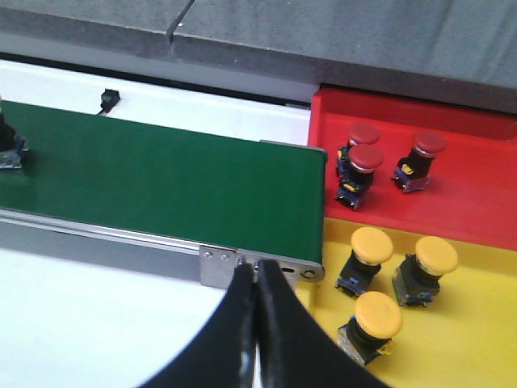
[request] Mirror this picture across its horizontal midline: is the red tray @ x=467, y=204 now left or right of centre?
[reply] Right.
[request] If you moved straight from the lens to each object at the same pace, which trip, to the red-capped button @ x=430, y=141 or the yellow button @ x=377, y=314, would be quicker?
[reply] The yellow button.
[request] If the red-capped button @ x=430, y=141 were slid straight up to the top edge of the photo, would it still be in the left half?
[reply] No.
